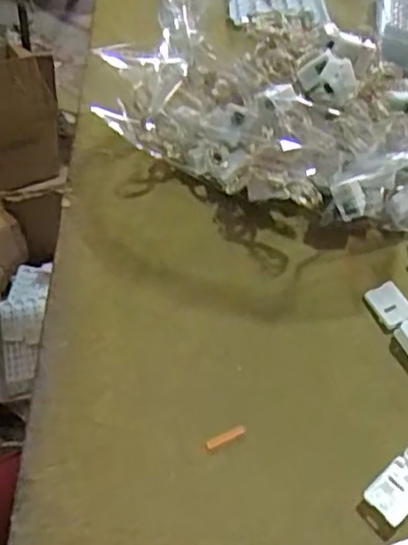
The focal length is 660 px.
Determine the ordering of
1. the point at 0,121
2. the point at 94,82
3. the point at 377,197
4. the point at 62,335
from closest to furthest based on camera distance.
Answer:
the point at 62,335, the point at 377,197, the point at 94,82, the point at 0,121

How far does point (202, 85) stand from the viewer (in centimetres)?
45.5

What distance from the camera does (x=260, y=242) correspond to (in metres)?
0.413

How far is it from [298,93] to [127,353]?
0.201m

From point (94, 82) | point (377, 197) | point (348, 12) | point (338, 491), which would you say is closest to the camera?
point (338, 491)

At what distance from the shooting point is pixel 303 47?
1.439ft

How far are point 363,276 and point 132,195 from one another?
0.510 feet

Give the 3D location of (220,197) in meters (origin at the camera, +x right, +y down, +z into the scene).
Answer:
(0.011, -0.049, 0.429)

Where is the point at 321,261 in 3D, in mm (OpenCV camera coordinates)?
(73, -7, 408)

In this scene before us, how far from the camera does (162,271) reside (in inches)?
15.37

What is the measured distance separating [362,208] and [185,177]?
11.7 centimetres

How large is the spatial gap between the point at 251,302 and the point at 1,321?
63.5 cm

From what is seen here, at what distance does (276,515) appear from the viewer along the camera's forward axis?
11.90 inches

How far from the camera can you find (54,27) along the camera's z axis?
1721mm

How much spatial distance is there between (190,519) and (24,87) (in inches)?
41.92

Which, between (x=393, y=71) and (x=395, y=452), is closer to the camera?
(x=395, y=452)

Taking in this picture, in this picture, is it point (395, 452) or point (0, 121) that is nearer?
point (395, 452)

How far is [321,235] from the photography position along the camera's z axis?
16.49 inches

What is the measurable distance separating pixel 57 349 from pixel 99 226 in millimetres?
91

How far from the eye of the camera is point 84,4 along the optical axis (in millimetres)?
1897

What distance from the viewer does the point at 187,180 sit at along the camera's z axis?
43.7cm

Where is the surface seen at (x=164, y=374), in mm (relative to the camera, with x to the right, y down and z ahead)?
(-20, 52, 343)
